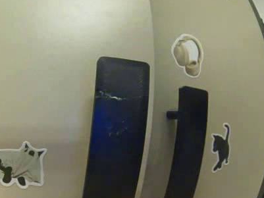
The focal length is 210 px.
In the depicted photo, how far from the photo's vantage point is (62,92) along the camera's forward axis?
0.447 ft

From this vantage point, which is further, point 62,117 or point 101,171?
point 62,117

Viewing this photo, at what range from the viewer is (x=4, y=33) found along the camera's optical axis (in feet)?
0.420

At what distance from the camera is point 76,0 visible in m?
0.153

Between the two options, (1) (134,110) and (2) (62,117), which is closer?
(1) (134,110)

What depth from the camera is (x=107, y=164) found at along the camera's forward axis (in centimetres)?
10.1

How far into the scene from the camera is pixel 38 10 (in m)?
0.140

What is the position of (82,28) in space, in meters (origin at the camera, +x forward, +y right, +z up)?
(0.150, -0.034, 0.061)

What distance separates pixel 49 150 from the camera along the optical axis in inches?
5.01

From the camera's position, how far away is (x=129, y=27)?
164 mm

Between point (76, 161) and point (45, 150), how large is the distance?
2.3cm

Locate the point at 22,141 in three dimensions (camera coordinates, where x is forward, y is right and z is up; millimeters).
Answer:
(122, -71, -32)

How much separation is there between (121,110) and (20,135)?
72 mm

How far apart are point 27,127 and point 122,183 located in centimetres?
7.4

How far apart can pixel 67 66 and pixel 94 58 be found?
0.021m

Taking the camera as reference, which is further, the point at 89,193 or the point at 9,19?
the point at 9,19

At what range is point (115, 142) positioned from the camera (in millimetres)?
104
